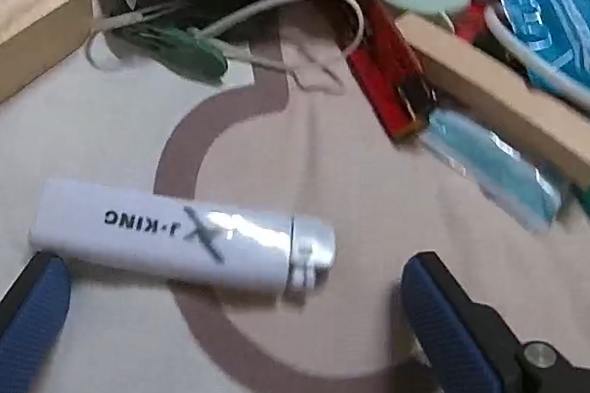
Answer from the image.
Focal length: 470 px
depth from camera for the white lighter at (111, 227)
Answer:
110 millimetres
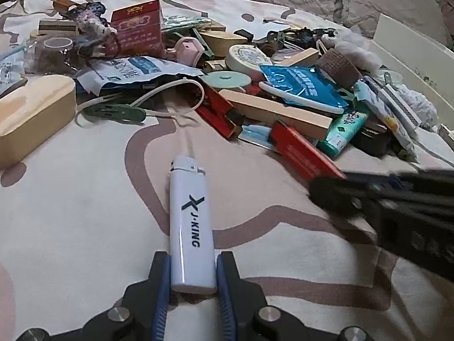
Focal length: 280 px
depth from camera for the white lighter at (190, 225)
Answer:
124 millimetres
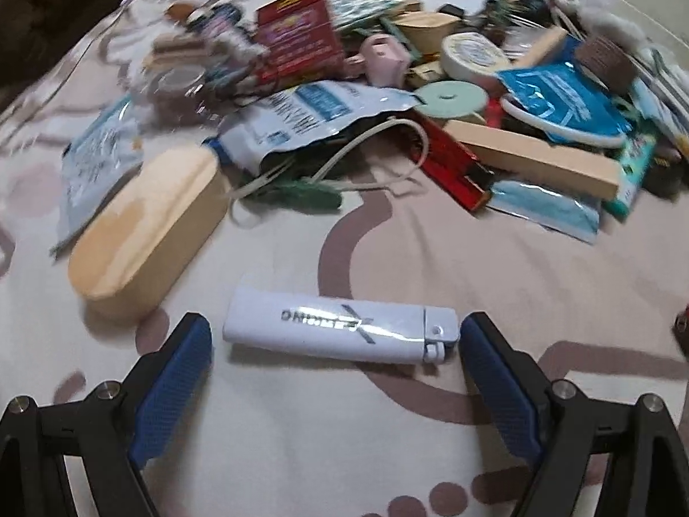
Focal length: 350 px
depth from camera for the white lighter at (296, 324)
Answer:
106 millimetres
